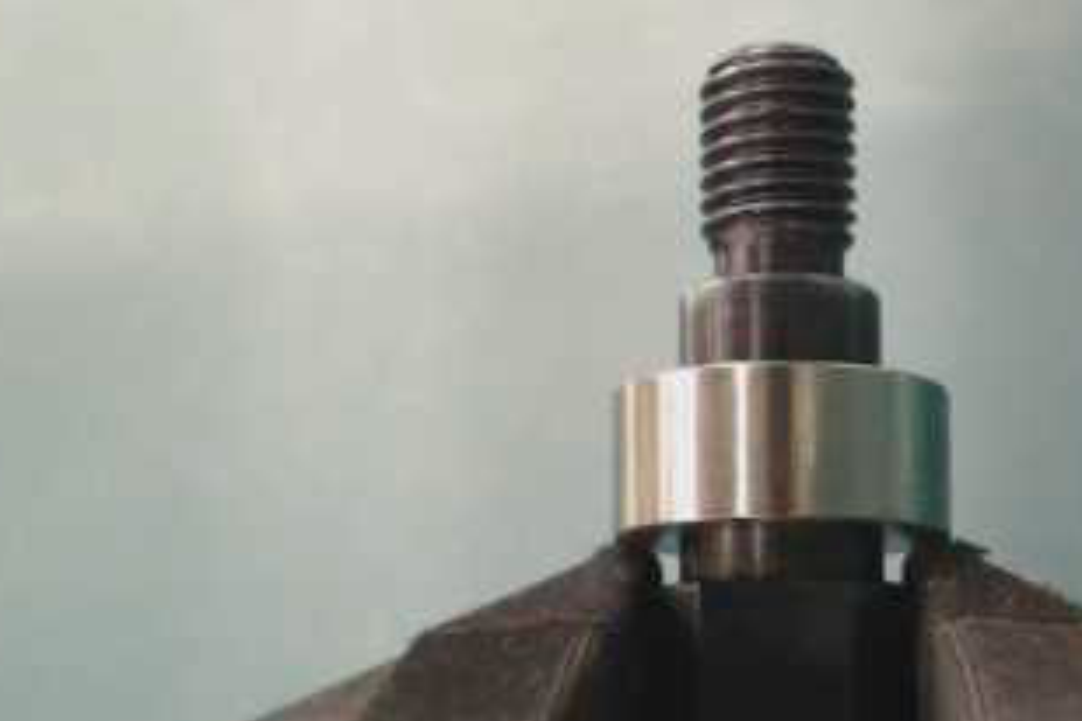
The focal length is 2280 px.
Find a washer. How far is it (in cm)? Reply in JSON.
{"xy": [782, 449], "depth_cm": 15.5}
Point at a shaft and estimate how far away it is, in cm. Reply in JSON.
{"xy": [779, 148], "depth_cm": 16.0}
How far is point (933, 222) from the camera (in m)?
0.257
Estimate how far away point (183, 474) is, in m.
0.267
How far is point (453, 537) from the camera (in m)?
0.255
